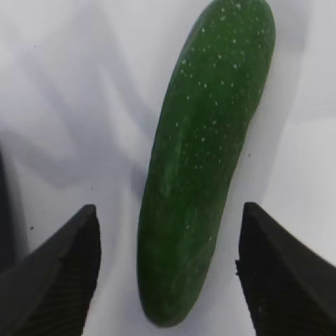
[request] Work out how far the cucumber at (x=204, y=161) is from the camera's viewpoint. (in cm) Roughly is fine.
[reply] 17 cm from the camera.
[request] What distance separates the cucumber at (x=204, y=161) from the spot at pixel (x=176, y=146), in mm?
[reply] Around 15 mm.
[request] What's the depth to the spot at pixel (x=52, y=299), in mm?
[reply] It's about 76 mm away.
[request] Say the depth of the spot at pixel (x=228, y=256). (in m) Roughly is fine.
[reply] Estimated at 0.20 m.
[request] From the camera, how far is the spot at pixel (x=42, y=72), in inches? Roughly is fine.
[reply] 10 in.
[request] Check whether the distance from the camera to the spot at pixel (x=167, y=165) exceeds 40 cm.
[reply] No
